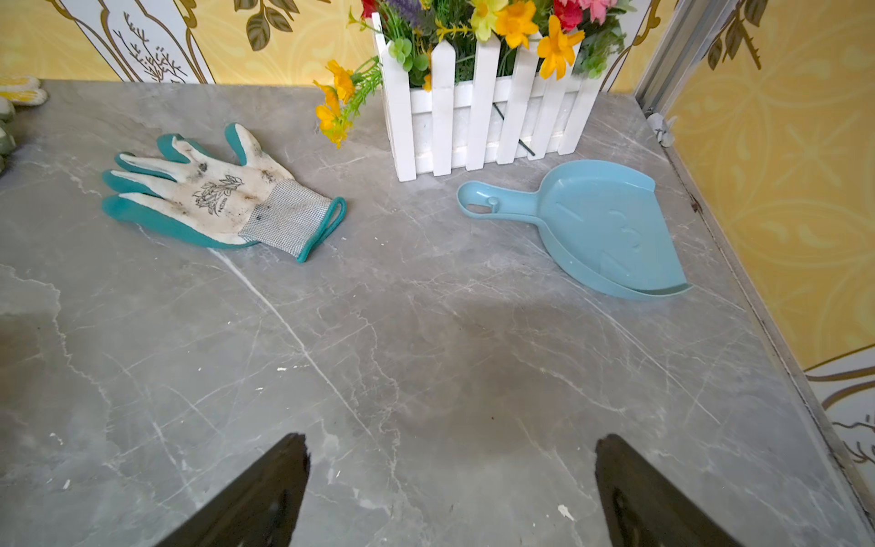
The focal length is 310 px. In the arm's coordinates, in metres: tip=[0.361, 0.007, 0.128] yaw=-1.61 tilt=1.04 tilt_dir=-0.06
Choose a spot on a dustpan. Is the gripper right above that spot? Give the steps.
Dustpan: at (601, 222)
Going straight down, the gripper lands at: (440, 470)
Offset right in the image ≈ 0.152 m
Offset up in the image ≈ 0.193 m
Image right, in the arm's axes = (cos(yaw), sin(yaw)) = (cos(-1.61), sin(-1.61)) = (-0.039, -0.999)
Image up, in the arm's axes = (-sin(yaw), cos(yaw)) = (0.999, -0.039)
Move = offset right × image right + offset up × image up = 0.152 × (-0.039, -0.999) + 0.193 × (0.999, -0.039) = (0.187, -0.159) m
Target = tip + move = (0.361, 0.007) + (0.187, -0.159) = (0.548, -0.152) m
Distance to move = √(0.187² + (-0.159)²) = 0.245 m
Lined up (within 0.02 m)? 0.245 ≥ 0.02, so no
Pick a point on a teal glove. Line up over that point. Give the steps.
Teal glove: at (213, 198)
Going straight down, the gripper lands at: (440, 470)
Offset right in the image ≈ -0.212 m
Offset up in the image ≈ 0.197 m
Image right, in the arm's axes = (cos(yaw), sin(yaw)) = (cos(-1.61), sin(-1.61)) = (-0.039, -0.999)
Image up, in the arm's axes = (-sin(yaw), cos(yaw)) = (0.999, -0.039)
Move = offset right × image right + offset up × image up = -0.212 × (-0.039, -0.999) + 0.197 × (0.999, -0.039) = (0.205, 0.204) m
Target = tip + move = (0.361, 0.007) + (0.205, 0.204) = (0.566, 0.211) m
Distance to move = √(0.205² + 0.204²) = 0.289 m
Lined up already (within 0.02 m)? 0.289 ≥ 0.02, so no
